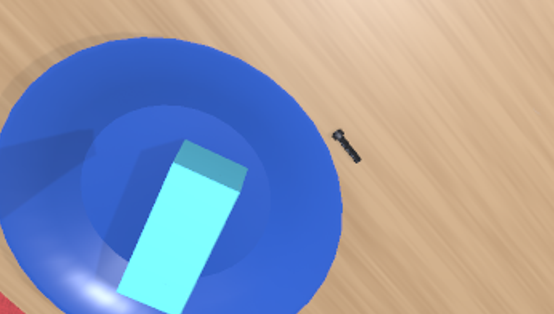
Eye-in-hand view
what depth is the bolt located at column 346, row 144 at 42.8 cm
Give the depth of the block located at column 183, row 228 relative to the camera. 41.6 cm
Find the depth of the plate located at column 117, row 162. 44.5 cm
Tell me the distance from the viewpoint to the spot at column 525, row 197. 43.4 cm
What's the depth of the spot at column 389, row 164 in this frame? 43.5 cm
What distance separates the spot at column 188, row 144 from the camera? 42.9 cm
